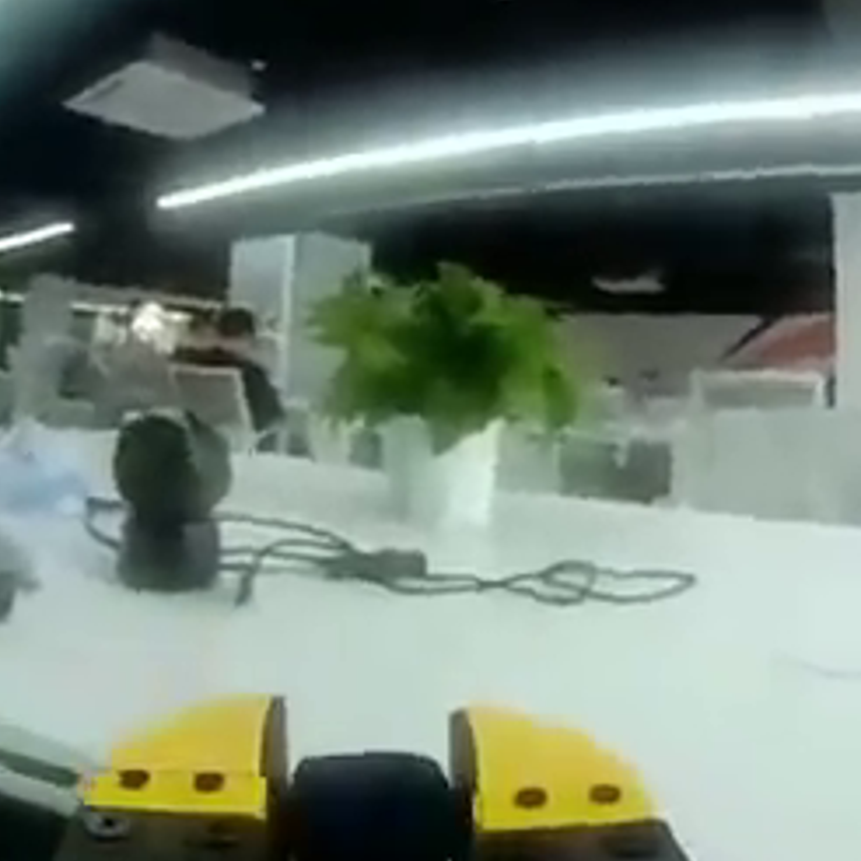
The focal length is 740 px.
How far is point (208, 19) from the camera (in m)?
3.171
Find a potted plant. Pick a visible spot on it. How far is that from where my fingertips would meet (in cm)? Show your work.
Where the fingertips would meet: at (460, 657), depth ≈ 12.8 cm
Potted plant: at (453, 355), depth ≈ 83.7 cm
Ahead = object depth − fingertip depth = 83.7 − 12.8 = 70.9 cm
Right of the fingertips ≈ 5.1 cm
Down from the fingertips ≈ -5.4 cm
Distance = √(ahead² + right² + down²) = √(70.9² + 5.1² + (-5.4)²) = 71.3 cm
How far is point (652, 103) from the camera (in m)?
3.527
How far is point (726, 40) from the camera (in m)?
2.989
